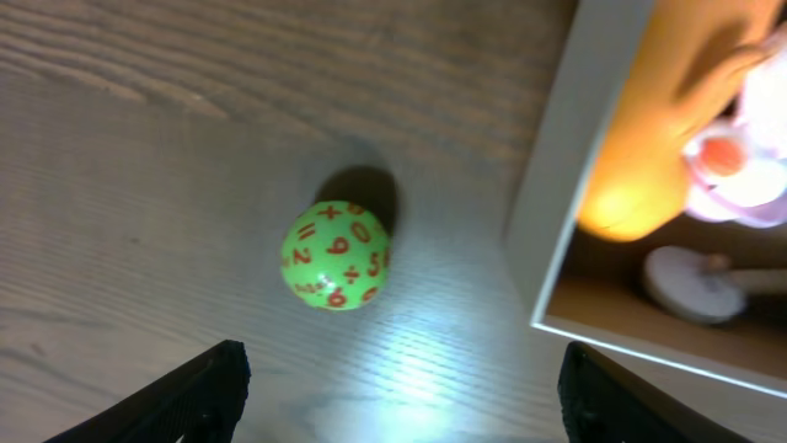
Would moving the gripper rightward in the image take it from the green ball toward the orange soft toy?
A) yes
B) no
A)
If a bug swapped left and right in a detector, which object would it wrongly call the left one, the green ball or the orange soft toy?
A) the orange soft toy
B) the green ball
A)
